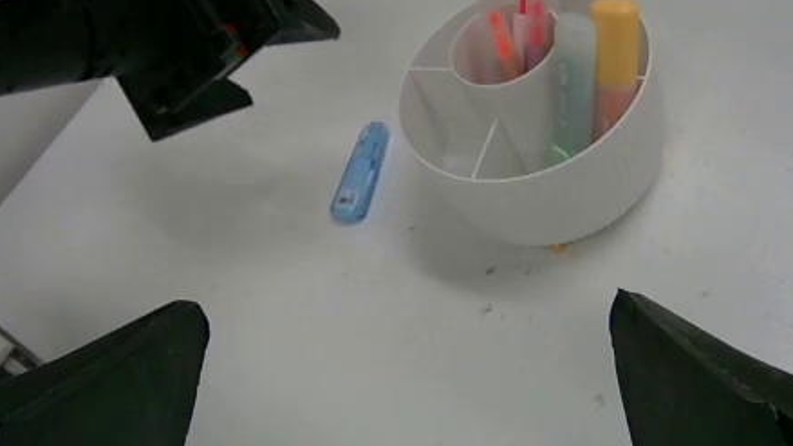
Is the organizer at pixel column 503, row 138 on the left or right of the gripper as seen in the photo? Right, I think.
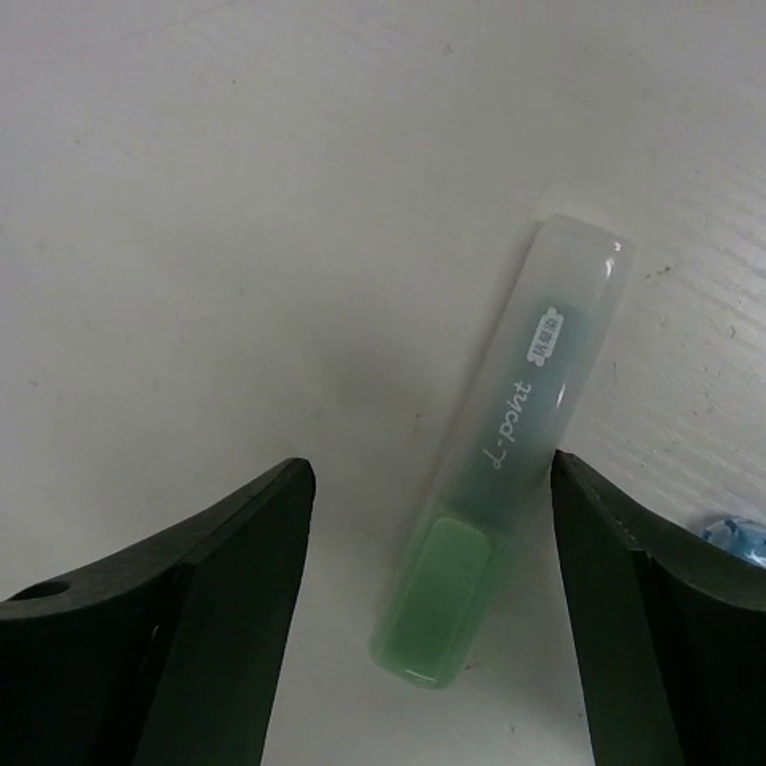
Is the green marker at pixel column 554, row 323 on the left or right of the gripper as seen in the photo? Right, I think.
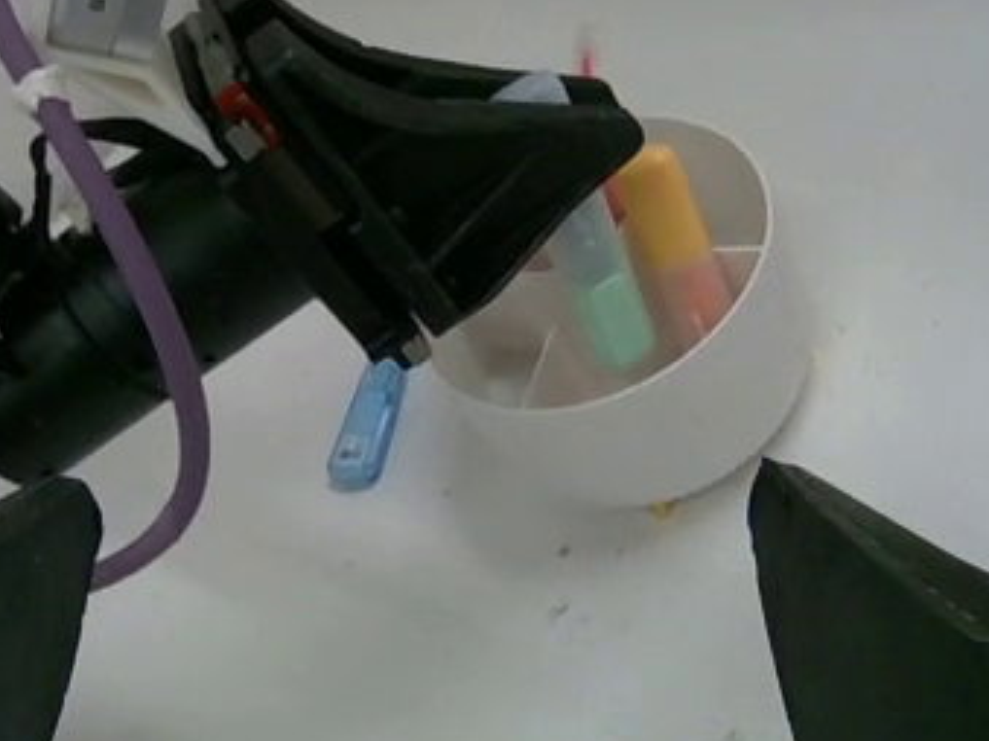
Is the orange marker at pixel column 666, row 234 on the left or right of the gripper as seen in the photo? Right, I think.
